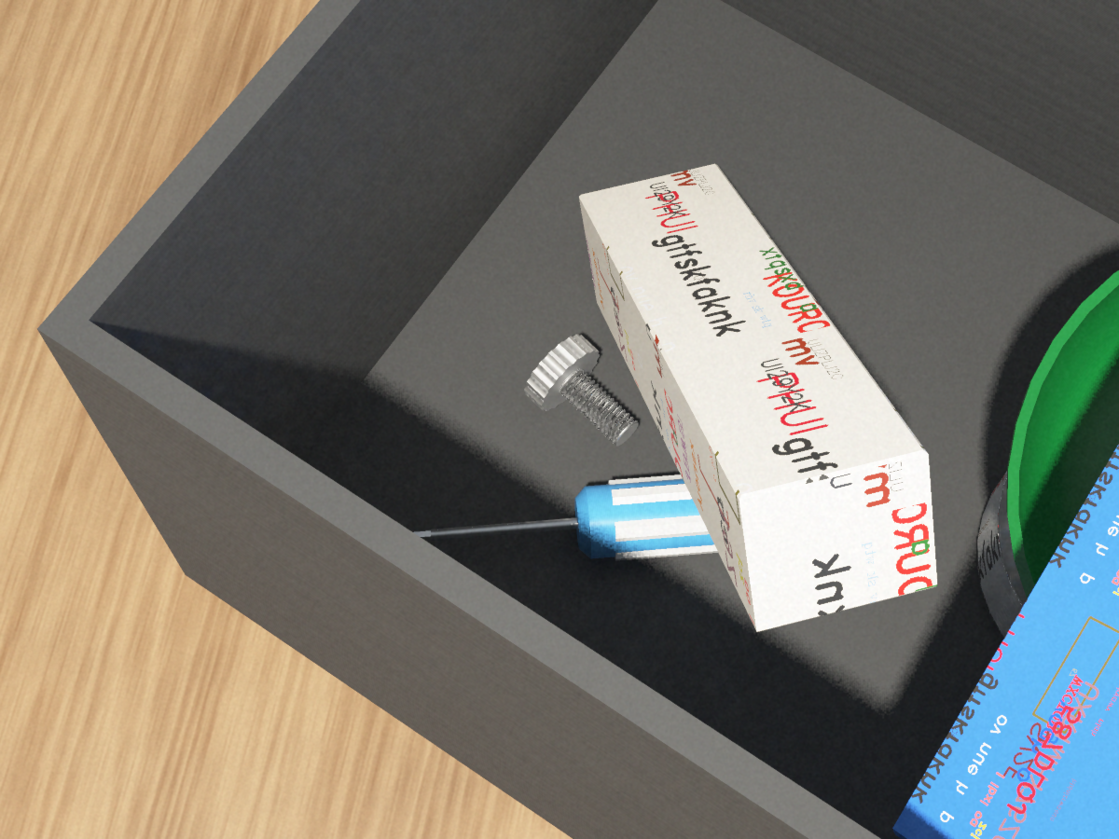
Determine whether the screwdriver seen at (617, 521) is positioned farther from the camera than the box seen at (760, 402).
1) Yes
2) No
1
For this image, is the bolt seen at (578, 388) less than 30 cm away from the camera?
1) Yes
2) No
2
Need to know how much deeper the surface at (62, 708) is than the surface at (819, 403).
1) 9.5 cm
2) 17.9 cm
1
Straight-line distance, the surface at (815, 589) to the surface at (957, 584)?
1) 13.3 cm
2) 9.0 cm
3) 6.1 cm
1
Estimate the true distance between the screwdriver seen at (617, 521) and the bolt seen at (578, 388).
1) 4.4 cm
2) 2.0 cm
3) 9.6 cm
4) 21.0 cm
1
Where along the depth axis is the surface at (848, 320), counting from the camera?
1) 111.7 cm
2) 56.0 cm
2
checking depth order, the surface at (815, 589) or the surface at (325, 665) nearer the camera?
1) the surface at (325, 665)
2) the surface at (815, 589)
2
